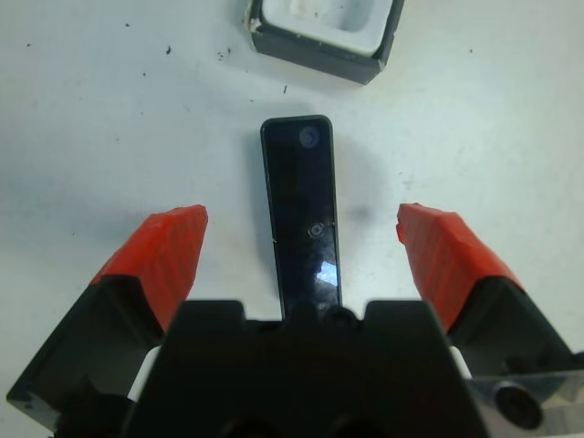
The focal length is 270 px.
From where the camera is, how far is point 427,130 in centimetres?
12.7

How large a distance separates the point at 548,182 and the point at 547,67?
5.6 centimetres

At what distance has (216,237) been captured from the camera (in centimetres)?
12.9

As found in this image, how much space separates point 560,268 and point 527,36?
12.4 cm

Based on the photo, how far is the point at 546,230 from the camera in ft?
0.482

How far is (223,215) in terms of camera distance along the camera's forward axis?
0.126 meters

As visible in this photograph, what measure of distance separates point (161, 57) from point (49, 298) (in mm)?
121

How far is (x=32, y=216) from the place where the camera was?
11.7cm

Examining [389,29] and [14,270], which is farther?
[14,270]

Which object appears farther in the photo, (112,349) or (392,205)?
(392,205)

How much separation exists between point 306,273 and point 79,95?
0.388 ft

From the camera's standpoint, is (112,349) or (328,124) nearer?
(112,349)

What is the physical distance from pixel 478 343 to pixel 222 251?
106 millimetres

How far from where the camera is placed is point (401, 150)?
0.127 metres

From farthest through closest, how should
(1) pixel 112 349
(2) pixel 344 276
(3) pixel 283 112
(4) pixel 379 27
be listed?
1. (2) pixel 344 276
2. (3) pixel 283 112
3. (4) pixel 379 27
4. (1) pixel 112 349

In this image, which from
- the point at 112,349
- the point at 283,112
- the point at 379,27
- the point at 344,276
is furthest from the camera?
the point at 344,276

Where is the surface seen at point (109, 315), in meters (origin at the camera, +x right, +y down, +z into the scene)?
(-0.049, 0.020, 0.069)

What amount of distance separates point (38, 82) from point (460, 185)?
190mm

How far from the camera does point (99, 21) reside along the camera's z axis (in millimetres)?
102

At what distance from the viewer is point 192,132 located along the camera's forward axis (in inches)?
4.57

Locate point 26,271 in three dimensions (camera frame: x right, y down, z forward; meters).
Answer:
(-0.127, 0.016, 0.123)

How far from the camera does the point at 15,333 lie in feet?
0.425

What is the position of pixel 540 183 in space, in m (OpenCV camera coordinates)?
(0.124, -0.027, 0.140)
